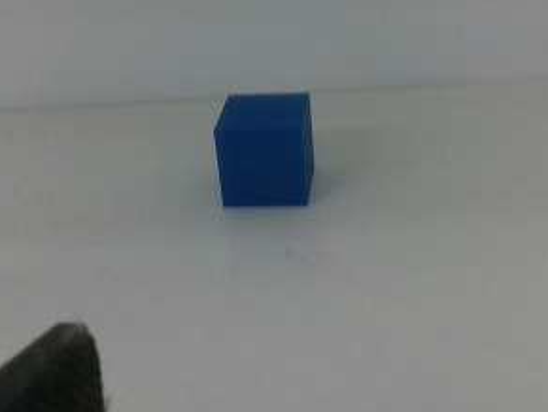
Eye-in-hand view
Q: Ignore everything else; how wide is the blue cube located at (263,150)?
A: 2.2 inches
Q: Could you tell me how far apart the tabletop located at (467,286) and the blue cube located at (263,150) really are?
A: 5.4 inches
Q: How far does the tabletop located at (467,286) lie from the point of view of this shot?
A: 16.3 inches
